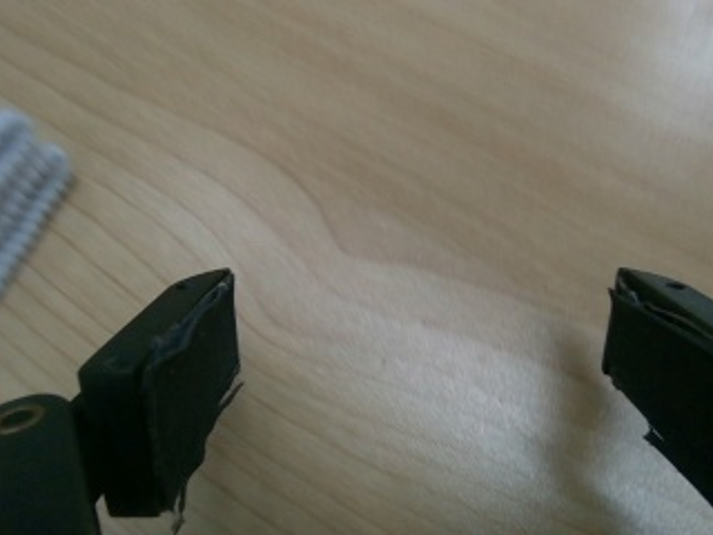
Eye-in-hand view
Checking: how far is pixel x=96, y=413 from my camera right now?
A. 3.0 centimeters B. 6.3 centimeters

B

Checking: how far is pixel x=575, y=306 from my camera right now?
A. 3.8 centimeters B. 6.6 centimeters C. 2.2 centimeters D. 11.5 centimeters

D

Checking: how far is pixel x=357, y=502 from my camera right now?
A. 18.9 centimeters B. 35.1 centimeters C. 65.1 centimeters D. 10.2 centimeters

D

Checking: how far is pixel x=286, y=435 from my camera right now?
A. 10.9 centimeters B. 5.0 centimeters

A

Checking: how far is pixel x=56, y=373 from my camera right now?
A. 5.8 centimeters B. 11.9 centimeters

B

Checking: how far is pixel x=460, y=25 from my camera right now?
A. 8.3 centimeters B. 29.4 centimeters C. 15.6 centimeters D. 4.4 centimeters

C

